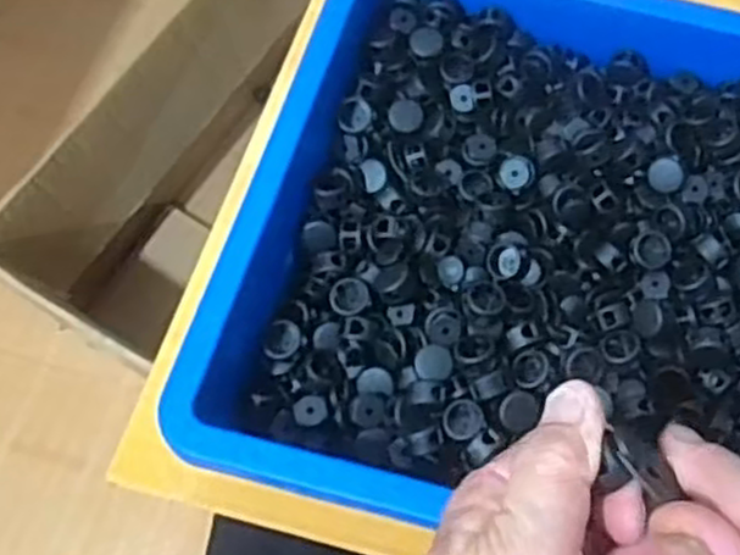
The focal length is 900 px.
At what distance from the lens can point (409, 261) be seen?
395mm

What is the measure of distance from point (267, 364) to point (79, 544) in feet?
1.993

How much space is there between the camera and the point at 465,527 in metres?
0.260

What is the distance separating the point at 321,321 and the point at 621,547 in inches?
7.24

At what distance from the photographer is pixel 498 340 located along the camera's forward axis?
0.377 m

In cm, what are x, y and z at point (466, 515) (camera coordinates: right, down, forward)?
(3.0, 6.7, 26.5)

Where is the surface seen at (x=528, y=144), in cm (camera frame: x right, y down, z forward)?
(7.5, -6.2, 41.0)

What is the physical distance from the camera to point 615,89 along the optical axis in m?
0.418

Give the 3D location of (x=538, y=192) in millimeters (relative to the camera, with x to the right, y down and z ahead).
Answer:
(79, -40, 408)

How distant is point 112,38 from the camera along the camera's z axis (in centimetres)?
112.6

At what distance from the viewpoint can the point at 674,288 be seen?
0.374 m

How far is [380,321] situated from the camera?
397mm

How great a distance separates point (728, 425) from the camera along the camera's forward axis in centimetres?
35.9

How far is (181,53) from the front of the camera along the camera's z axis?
34.34 inches
